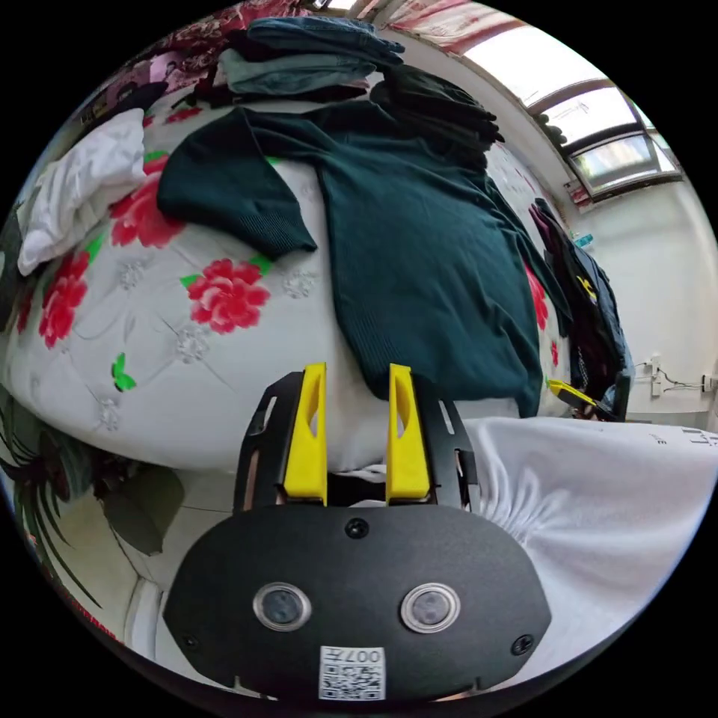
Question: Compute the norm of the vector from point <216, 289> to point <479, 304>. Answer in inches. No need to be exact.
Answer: 17 in

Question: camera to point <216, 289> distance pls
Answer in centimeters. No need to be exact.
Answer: 21 cm

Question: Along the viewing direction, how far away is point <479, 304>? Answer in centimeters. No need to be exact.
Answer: 36 cm

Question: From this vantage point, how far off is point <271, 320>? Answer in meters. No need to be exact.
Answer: 0.23 m

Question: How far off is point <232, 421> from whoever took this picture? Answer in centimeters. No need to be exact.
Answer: 20 cm

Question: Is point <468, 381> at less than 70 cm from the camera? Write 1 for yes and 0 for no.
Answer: 1

